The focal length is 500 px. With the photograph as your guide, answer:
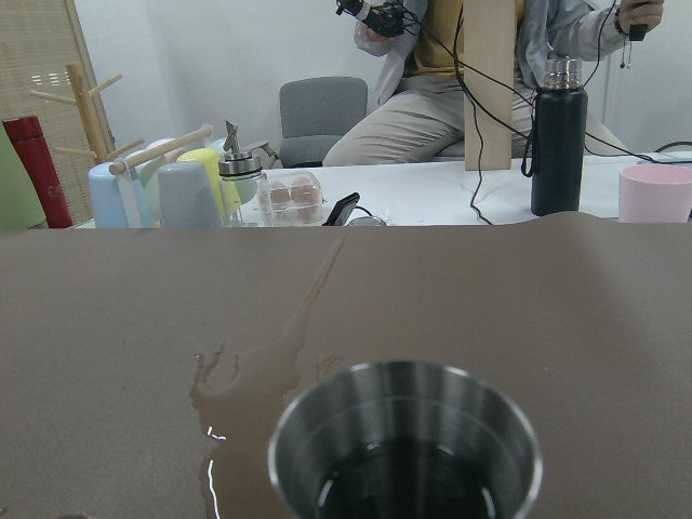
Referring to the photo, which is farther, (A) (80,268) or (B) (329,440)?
(A) (80,268)

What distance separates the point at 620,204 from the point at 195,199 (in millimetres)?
489

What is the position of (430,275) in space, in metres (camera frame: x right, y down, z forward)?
(0.068, 0.010, 0.405)

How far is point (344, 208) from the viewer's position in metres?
0.77

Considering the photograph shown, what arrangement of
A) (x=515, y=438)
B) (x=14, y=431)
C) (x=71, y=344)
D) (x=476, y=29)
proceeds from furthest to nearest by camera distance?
(x=476, y=29) → (x=71, y=344) → (x=14, y=431) → (x=515, y=438)

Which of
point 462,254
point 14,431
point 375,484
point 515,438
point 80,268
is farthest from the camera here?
point 80,268

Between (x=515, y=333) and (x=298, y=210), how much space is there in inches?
23.02

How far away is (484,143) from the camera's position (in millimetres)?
1028

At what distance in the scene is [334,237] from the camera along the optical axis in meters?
0.50

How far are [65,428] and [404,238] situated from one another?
317 millimetres

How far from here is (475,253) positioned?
0.44 meters

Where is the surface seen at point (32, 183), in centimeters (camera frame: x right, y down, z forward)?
(-46.8, -11.8, 74.8)

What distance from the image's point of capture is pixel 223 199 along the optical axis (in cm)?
61.0

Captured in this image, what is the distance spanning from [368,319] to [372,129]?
3.401 ft

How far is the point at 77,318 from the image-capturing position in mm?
396

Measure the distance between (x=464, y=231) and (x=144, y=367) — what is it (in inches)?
12.03

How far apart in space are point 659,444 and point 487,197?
0.70m

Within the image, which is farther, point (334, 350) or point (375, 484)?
point (334, 350)

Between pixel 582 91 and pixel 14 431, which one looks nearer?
pixel 14 431

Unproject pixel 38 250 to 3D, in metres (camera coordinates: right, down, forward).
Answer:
(-0.339, -0.013, 0.552)

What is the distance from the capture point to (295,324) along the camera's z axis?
35.6cm

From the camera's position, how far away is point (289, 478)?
9.8cm

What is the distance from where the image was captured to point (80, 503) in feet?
0.75
